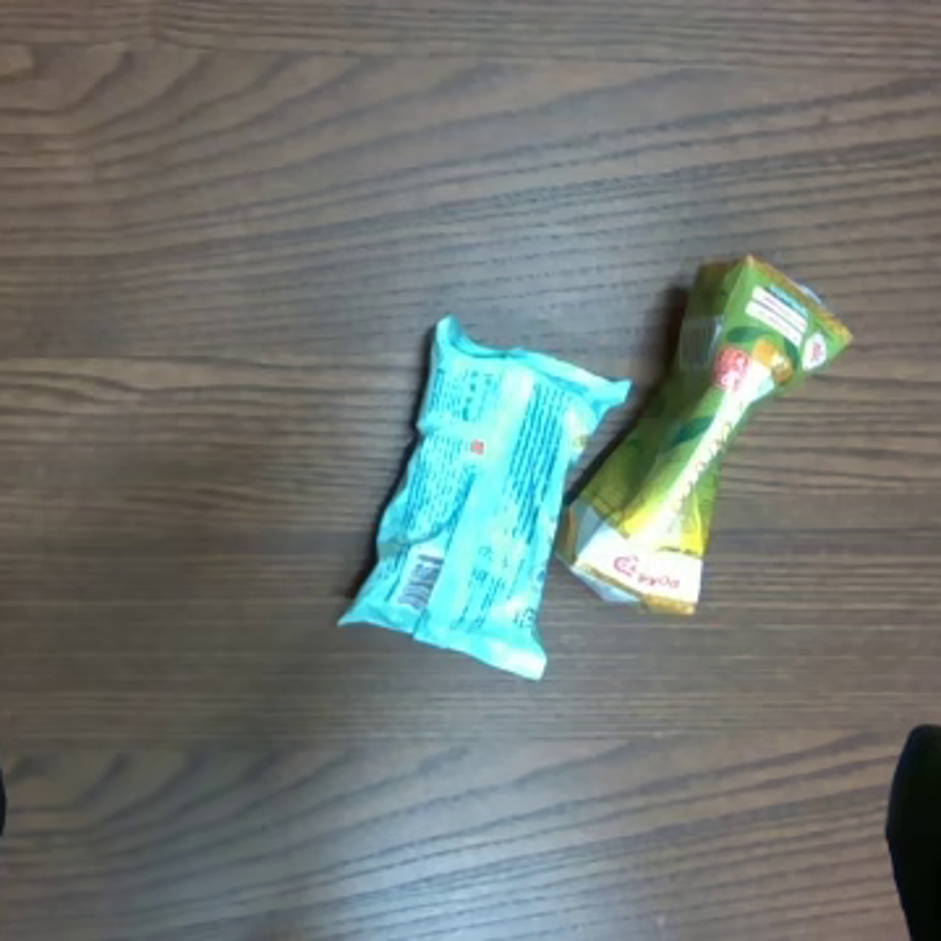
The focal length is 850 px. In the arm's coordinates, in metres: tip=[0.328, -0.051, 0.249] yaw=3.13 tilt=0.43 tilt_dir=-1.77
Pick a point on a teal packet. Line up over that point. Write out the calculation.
Teal packet: pixel (513, 414)
Spot straight below the gripper: (374, 537)
Error right in the image ≈ 0.052 m
Error up in the image ≈ 0.049 m
Image right, in the arm's axes = (cos(yaw), sin(yaw)) = (cos(3.13), sin(3.13)) = (-1.000, 0.012)
Image up, in the arm's axes = (-sin(yaw), cos(yaw)) = (-0.012, -1.000)
Move = error right · image right + error up · image up = 0.052 · (-1.000, 0.012) + 0.049 · (-0.012, -1.000) = (-0.053, -0.048) m
Goal = tip + move = (0.328, -0.051) + (-0.053, -0.048) = (0.275, -0.099) m
Distance to move = √((-0.053)² + (-0.048)²) = 0.072 m
Lined up before the move (within 0.02 m)? 0.072 ≥ 0.02, so no
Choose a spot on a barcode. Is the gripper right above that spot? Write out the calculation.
Barcode: pixel (424, 573)
Spot straight below the gripper: (374, 537)
Error right in the image ≈ 0.019 m
Error up in the image ≈ -0.014 m
Image right, in the arm's axes = (cos(yaw), sin(yaw)) = (cos(3.13), sin(3.13)) = (-1.000, 0.012)
Image up, in the arm's axes = (-sin(yaw), cos(yaw)) = (-0.012, -1.000)
Move = error right · image right + error up · image up = 0.019 · (-1.000, 0.012) + (-0.014) · (-0.012, -1.000) = (-0.019, 0.014) m
Goal = tip + move = (0.328, -0.051) + (-0.019, 0.014) = (0.309, -0.037) m
Distance to move = √((-0.019)² + 0.014²) = 0.024 m
Lined up (within 0.02 m)? 0.024 ≥ 0.02, so no
